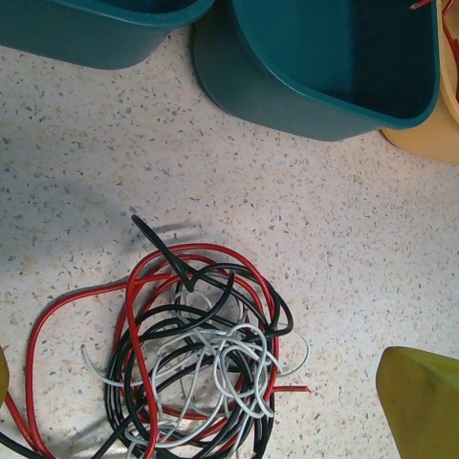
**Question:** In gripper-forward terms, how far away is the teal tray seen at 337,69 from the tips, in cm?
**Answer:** 25.1 centimetres

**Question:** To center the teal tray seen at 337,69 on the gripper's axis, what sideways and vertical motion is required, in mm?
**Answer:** right 114 millimetres / up 53 millimetres

